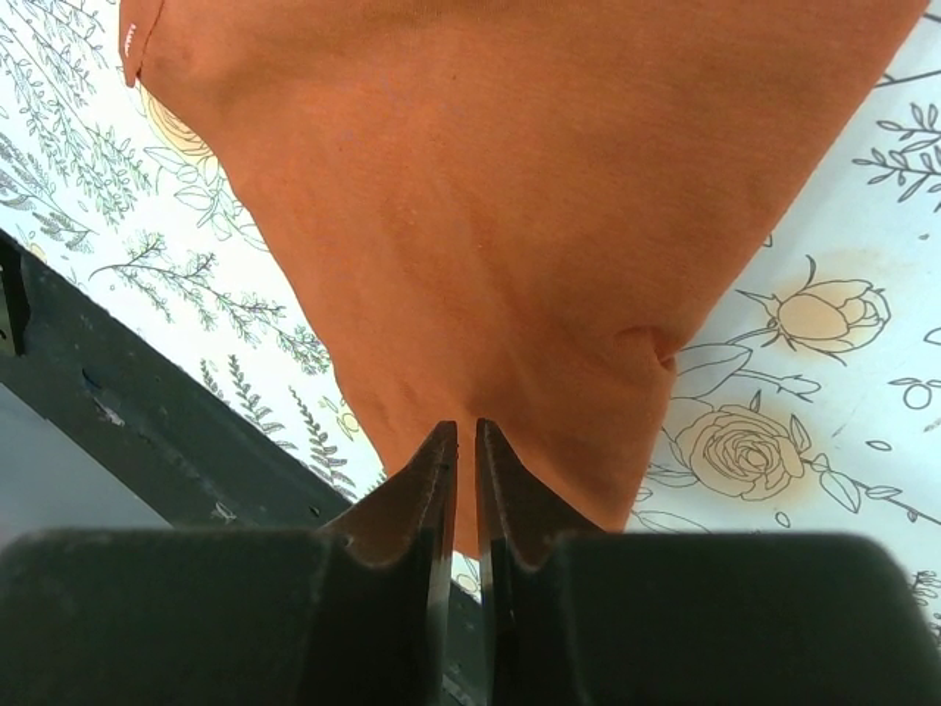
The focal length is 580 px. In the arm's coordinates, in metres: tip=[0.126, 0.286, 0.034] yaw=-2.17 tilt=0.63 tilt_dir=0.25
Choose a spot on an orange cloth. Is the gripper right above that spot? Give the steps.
Orange cloth: at (485, 191)
Going straight down, the gripper lands at: (491, 408)
Gap right in the image: about -0.002 m
Gap up in the image: about 0.058 m
Image right, in the arm's axes = (cos(yaw), sin(yaw)) = (cos(-2.17), sin(-2.17)) = (-0.564, -0.826)
Image up, in the arm's axes = (-sin(yaw), cos(yaw)) = (0.826, -0.564)
Move = gap right * image right + gap up * image up = -0.002 * (-0.564, -0.826) + 0.058 * (0.826, -0.564) = (0.049, -0.031) m
Goal = tip + move = (0.126, 0.286) + (0.049, -0.031) = (0.175, 0.255) m
Length of the move = sqrt(0.049^2 + (-0.031)^2) = 0.058 m
Lined up (within 0.02 m)? 0.058 >= 0.02, so no
